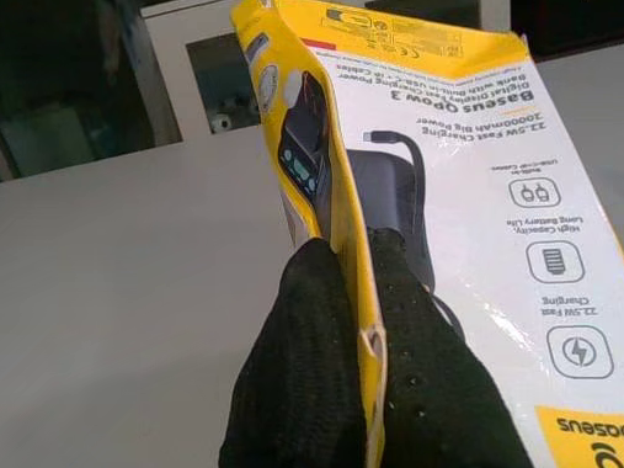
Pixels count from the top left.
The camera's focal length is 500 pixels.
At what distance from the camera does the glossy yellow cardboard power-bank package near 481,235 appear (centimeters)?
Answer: 13.2
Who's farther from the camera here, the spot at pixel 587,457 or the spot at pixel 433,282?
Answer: spot at pixel 433,282
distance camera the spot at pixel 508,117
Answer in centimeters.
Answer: 15.4
